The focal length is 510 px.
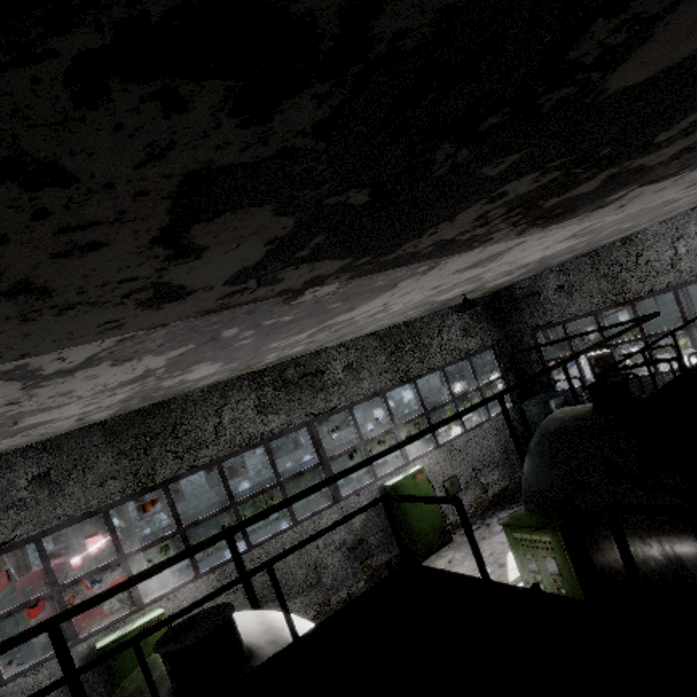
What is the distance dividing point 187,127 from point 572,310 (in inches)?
673

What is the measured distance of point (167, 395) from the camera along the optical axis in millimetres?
12037

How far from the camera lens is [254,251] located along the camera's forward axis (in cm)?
324

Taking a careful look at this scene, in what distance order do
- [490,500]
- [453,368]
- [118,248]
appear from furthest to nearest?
[453,368], [490,500], [118,248]

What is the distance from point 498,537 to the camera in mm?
14369

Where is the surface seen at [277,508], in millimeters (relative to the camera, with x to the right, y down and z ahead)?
(-1011, 2324, 7520)

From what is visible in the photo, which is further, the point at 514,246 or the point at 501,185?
the point at 514,246

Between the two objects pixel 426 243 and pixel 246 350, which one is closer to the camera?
pixel 426 243

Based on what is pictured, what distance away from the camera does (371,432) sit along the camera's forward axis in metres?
37.7

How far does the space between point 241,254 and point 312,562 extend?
12.3 metres

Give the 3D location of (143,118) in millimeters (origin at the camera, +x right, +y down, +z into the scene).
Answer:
(-582, -661, 1561)

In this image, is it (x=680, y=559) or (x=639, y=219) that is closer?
(x=680, y=559)

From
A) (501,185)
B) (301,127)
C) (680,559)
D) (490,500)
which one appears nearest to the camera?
(301,127)

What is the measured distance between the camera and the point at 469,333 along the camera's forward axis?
18273 millimetres

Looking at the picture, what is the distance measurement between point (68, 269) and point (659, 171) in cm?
580

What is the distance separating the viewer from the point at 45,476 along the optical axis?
11.5 m

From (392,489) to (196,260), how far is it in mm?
12895

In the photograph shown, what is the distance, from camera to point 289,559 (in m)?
13.5

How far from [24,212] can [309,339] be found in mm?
8867

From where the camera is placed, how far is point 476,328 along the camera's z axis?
60.6 ft

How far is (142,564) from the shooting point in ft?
55.4

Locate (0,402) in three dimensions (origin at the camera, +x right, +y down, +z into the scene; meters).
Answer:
(-3.36, 0.53, 5.34)

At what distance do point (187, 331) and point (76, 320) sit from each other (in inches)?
66.8
